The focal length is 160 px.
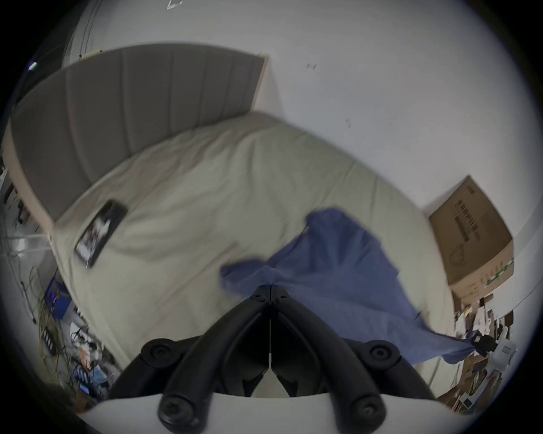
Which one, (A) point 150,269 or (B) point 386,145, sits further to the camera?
(B) point 386,145

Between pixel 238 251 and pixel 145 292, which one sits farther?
pixel 238 251

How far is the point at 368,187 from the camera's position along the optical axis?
2.103 ft

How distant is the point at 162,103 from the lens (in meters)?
0.34

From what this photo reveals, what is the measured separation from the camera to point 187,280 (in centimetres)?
22.2

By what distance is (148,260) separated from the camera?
0.703 feet

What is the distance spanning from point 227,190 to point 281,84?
33.33 inches

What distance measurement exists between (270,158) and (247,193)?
0.20 metres

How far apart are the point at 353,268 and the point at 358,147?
80.9cm

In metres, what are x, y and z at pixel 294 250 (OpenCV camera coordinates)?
(0.047, 0.067, 0.318)

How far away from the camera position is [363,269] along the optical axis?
1.139ft

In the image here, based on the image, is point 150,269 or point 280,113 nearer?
point 150,269

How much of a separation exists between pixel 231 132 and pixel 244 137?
0.06 meters

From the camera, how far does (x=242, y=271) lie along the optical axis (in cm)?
26.1

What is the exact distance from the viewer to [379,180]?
766mm

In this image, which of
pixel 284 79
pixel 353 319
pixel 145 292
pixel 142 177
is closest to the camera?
pixel 145 292

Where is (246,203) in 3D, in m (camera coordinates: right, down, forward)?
(-0.058, -0.033, 0.358)

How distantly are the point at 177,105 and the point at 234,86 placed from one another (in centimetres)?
32.8

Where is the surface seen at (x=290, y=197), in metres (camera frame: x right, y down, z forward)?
(0.048, -0.054, 0.416)

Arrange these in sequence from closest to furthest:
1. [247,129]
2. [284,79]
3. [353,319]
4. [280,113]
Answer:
1. [353,319]
2. [247,129]
3. [284,79]
4. [280,113]

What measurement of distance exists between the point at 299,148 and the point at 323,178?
0.19m

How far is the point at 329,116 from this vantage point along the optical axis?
2.575 feet

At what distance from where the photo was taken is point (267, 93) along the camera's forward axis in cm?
81.4
